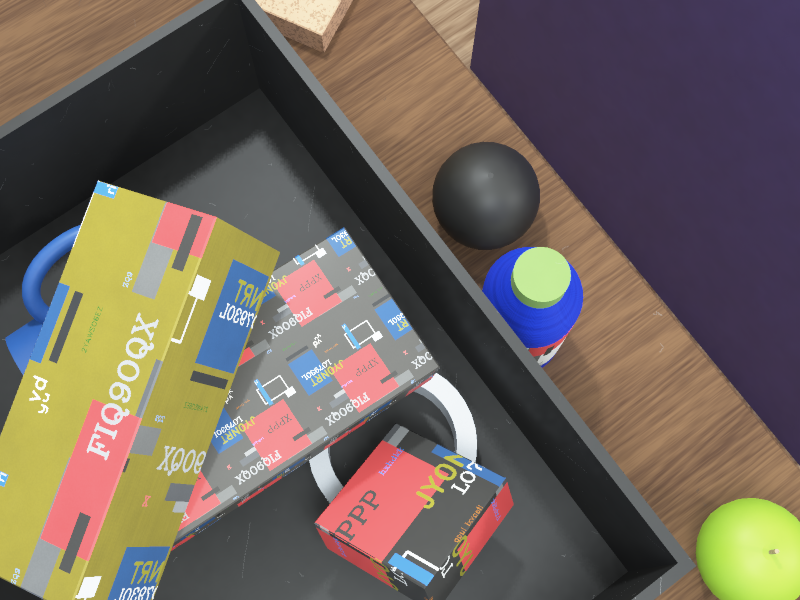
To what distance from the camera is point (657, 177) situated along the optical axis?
4.644 feet

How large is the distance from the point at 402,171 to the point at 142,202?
0.241 m

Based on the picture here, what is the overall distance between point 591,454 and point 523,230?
0.167 metres

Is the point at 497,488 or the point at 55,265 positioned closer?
the point at 497,488

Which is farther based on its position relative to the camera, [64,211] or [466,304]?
[64,211]

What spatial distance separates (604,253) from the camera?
27.63 inches

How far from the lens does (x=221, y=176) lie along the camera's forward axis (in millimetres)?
711

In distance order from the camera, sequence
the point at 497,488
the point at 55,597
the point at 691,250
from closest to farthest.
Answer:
the point at 55,597, the point at 497,488, the point at 691,250

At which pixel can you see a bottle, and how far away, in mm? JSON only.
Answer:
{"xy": [536, 297], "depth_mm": 566}

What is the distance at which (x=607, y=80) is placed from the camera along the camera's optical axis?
137.1 cm

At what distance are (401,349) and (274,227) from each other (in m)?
0.159

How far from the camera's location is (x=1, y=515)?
1.651ft

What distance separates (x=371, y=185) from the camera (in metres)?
0.614

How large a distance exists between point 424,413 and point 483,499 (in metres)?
0.100

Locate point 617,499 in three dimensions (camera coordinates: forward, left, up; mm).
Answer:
(560, -112, -102)

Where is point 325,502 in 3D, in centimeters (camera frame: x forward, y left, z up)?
(65.4, 4.5, -12.1)

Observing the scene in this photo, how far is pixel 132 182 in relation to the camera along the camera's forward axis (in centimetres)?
71.0

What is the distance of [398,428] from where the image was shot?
62.6cm
